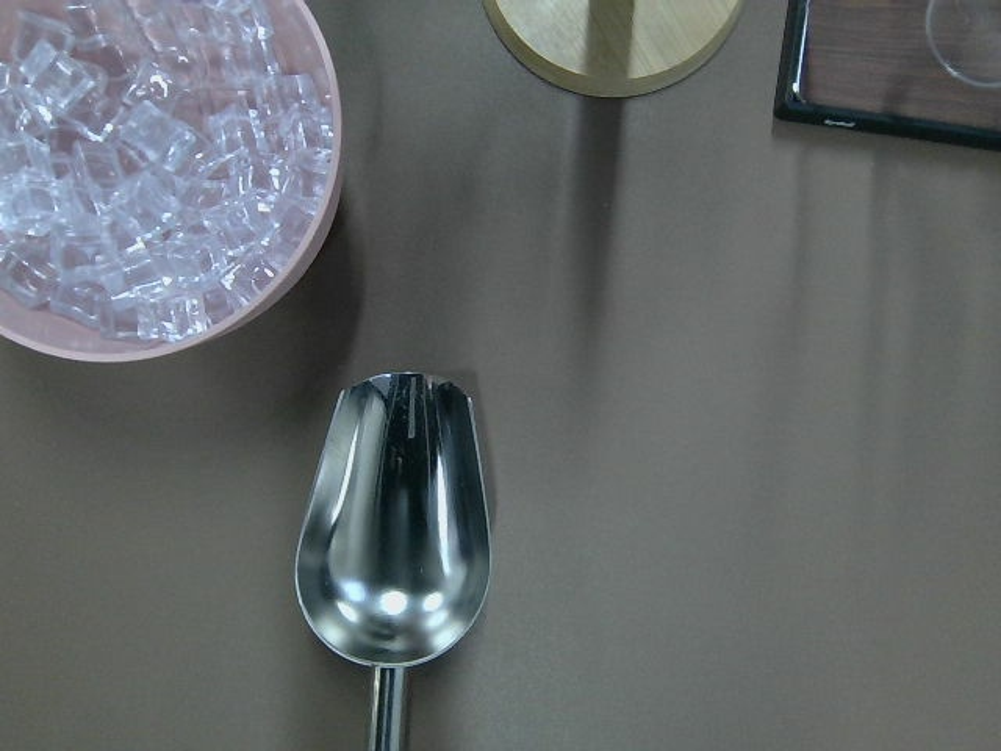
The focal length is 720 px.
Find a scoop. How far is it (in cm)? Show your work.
Pixel: (394, 540)
Endpoints: (301, 538), (486, 584)
Apparent size = sqrt((486 - 301)^2 + (584 - 538)^2) = 191 px
True size: about 9.6 cm
Distance = focal length * true size / apparent size = 720 * 9.6 / 191 = 36.2 cm
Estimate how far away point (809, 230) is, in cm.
39.8
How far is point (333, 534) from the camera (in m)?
0.365
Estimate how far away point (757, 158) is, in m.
0.400
